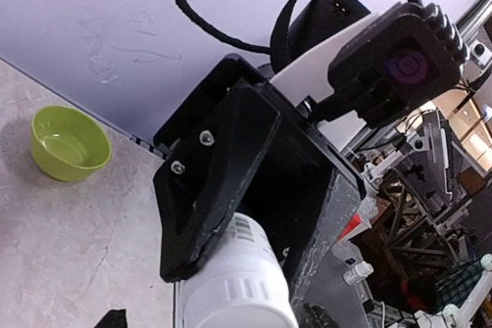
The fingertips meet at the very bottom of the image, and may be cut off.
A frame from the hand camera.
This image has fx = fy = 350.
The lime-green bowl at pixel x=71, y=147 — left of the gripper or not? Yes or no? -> yes
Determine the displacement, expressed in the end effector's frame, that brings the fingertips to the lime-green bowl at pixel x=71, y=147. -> left: 192 mm, down: 104 mm and forward: 348 mm
